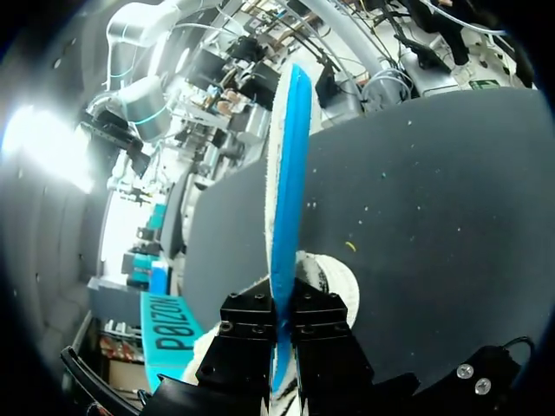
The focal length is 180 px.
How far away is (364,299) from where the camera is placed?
133 mm

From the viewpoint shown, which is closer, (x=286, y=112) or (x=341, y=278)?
(x=286, y=112)

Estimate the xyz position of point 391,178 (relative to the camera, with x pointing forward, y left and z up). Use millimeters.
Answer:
(143, -99, 31)

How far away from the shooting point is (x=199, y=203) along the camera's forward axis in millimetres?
600

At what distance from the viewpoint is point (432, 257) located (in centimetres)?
10.0

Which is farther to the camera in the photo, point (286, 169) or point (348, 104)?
point (348, 104)

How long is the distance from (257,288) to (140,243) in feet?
16.41

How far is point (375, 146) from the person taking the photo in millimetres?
163

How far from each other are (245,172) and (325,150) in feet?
0.67

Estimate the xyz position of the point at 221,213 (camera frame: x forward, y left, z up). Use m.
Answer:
(0.414, 0.141, -0.001)

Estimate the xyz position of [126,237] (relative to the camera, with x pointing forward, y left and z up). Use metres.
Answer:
(3.305, 3.861, -0.585)

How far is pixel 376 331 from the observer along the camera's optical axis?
0.372 feet

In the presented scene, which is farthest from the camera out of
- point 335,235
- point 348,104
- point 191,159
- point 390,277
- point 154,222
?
point 191,159

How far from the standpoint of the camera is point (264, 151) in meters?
1.87

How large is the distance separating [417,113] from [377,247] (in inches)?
5.59

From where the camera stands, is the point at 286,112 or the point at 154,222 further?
the point at 154,222

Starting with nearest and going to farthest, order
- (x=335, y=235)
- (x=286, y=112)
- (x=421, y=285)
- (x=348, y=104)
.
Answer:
(x=286, y=112), (x=421, y=285), (x=335, y=235), (x=348, y=104)

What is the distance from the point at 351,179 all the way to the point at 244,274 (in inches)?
8.19

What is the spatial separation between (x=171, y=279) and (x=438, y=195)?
1447 millimetres

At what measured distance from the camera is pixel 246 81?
162.6 cm

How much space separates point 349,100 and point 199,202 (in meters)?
0.85

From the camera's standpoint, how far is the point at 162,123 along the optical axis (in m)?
0.35

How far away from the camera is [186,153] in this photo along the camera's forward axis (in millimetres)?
3412
